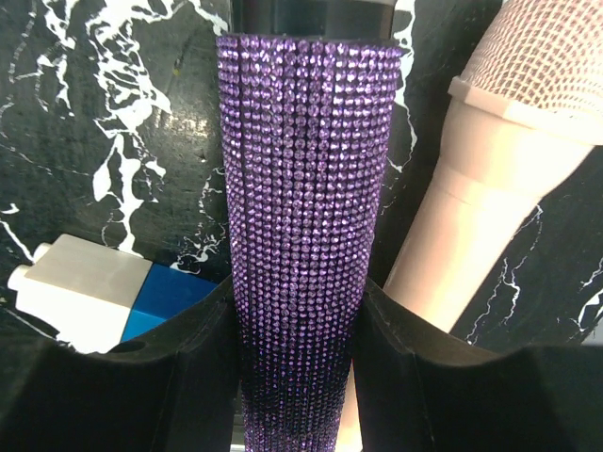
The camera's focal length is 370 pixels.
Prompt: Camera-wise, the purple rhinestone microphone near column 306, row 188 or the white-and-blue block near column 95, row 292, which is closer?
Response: The purple rhinestone microphone

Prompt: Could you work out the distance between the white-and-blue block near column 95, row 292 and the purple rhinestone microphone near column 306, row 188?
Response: Around 10.3 cm

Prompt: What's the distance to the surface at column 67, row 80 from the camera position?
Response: Around 12.7 cm

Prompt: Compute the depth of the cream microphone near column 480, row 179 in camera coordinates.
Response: Around 12.1 cm

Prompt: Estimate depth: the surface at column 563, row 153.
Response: Around 11.0 cm

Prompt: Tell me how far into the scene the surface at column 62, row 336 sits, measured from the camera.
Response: Around 14.4 cm

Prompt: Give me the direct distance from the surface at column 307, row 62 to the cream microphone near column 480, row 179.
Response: Around 7.9 cm

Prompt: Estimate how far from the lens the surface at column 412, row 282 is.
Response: Around 15.0 cm

